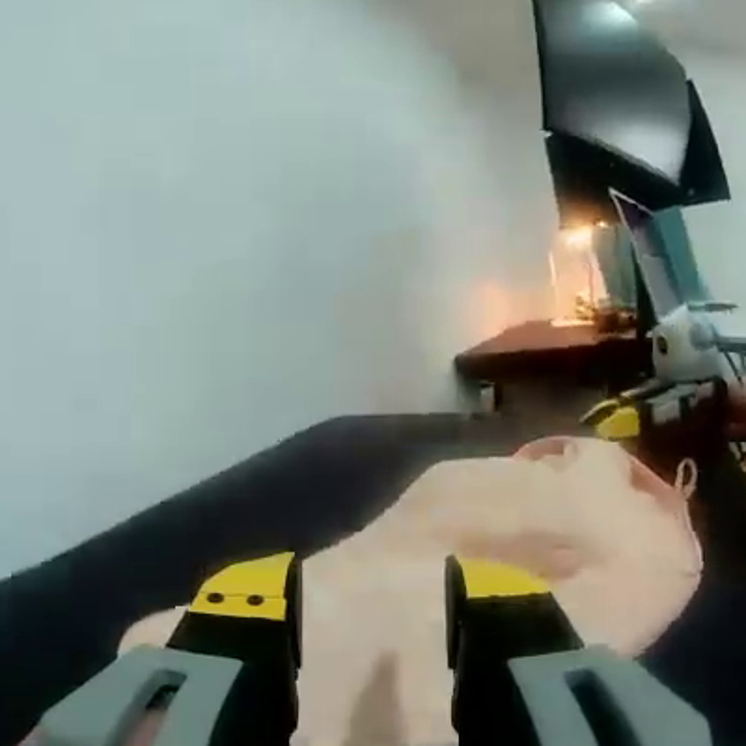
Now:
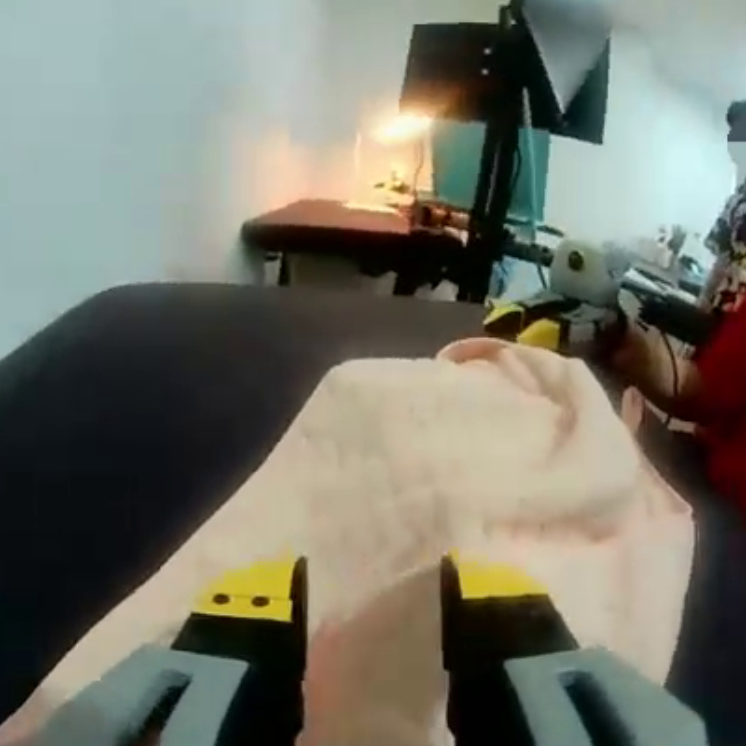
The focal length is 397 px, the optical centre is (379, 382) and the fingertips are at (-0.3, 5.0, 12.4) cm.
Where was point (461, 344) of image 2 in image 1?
[537, 442]
